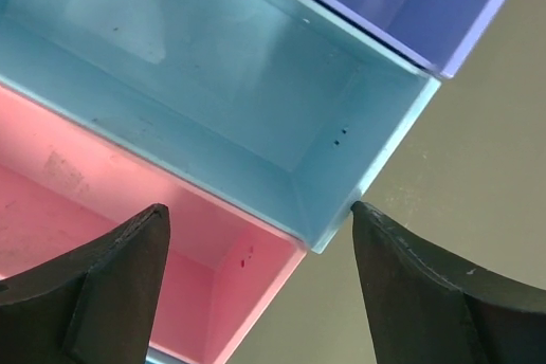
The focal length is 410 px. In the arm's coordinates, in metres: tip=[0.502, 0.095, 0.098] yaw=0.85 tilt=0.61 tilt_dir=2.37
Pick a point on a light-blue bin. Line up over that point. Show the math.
Light-blue bin: at (115, 14)
Where the gripper would land: (258, 206)
Offset right in the image ≈ -0.066 m
Offset up in the image ≈ 0.075 m
Image right, in the arm's axes = (cos(yaw), sin(yaw)) = (cos(0.85), sin(0.85)) = (0.660, 0.751)
Image up, in the arm's axes = (-sin(yaw), cos(yaw)) = (-0.751, 0.660)
Move = offset right × image right + offset up × image up = -0.066 × (0.660, 0.751) + 0.075 × (-0.751, 0.660) = (-0.100, 0.000) m
Target = tip + move = (0.502, 0.095) + (-0.100, 0.000) = (0.402, 0.095) m
Length of the move = √((-0.100)² + 0.000²) = 0.100 m
Lined up to begin with (within 0.02 m)? 0.100 ≥ 0.02, so no
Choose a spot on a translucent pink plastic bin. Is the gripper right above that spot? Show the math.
Translucent pink plastic bin: at (16, 185)
Where the gripper would land: (258, 206)
Offset right in the image ≈ -0.123 m
Offset up in the image ≈ -0.008 m, after correcting for the viewing angle (in raw pixels, the point is above the landing spot)
Image right, in the arm's axes = (cos(yaw), sin(yaw)) = (cos(0.85), sin(0.85)) = (0.660, 0.751)
Image up, in the arm's axes = (-sin(yaw), cos(yaw)) = (-0.751, 0.660)
Move = offset right × image right + offset up × image up = -0.123 × (0.660, 0.751) + (-0.008) × (-0.751, 0.660) = (-0.075, -0.098) m
Target = tip + move = (0.502, 0.095) + (-0.075, -0.098) = (0.427, -0.003) m
Length of the move = √((-0.075)² + (-0.098)²) = 0.123 m
Lined up (within 0.02 m)? 0.123 ≥ 0.02, so no
